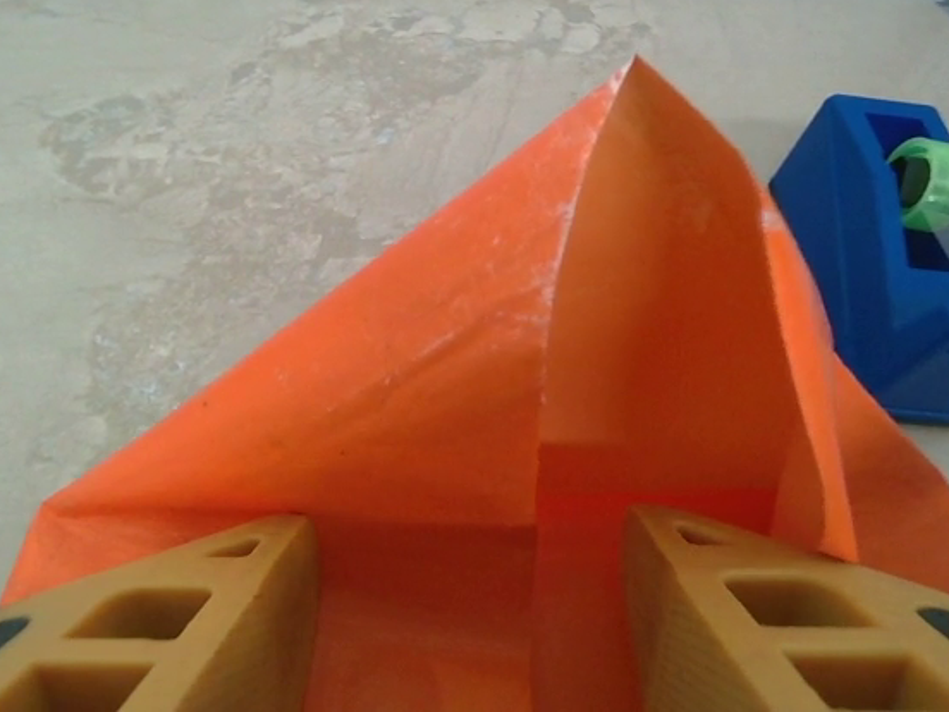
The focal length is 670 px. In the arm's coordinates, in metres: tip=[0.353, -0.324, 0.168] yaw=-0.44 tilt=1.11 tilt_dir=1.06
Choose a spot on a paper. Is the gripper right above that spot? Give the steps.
Paper: pixel (434, 386)
Going straight down, the gripper lands at: (464, 539)
Gap right in the picture: about -0.007 m
Gap up in the picture: about 0.010 m
Picture right, in the arm's axes = (cos(yaw), sin(yaw)) = (cos(-0.44), sin(-0.44)) = (0.905, -0.426)
Picture up, in the arm's axes = (-sin(yaw), cos(yaw)) = (0.426, 0.905)
Move = gap right * picture right + gap up * picture up = -0.007 * (0.905, -0.426) + 0.010 * (0.426, 0.905) = (-0.002, 0.012) m
Target = tip + move = (0.353, -0.324) + (-0.002, 0.012) = (0.351, -0.312) m
Distance to move = sqrt((-0.002)^2 + 0.012^2) = 0.012 m
Lined up (within 0.02 m)? 0.012 < 0.02, so yes
